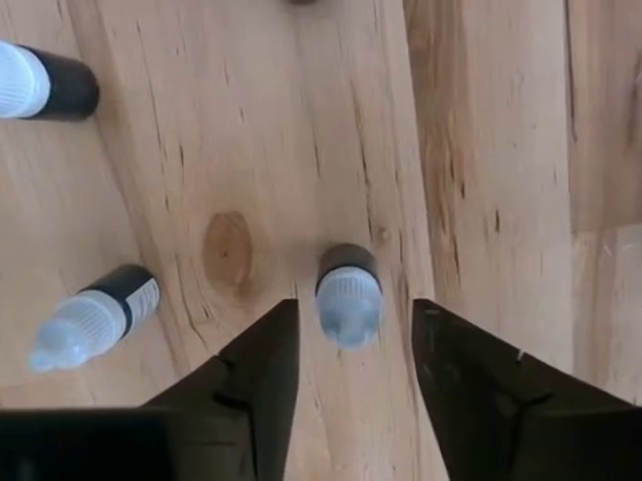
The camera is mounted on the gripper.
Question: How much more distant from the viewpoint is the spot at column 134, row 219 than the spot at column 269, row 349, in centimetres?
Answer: 6.6 cm

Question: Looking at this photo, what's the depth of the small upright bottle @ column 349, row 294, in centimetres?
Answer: 10.5 cm

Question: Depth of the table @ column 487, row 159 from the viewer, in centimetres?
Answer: 13.3 cm

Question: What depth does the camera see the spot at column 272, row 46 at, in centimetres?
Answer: 12.8 cm

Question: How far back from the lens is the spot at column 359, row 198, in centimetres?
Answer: 13.7 cm

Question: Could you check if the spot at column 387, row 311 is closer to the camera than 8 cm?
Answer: no

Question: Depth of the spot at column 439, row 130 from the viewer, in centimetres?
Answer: 13.1 cm

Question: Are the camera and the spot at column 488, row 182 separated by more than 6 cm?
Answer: yes

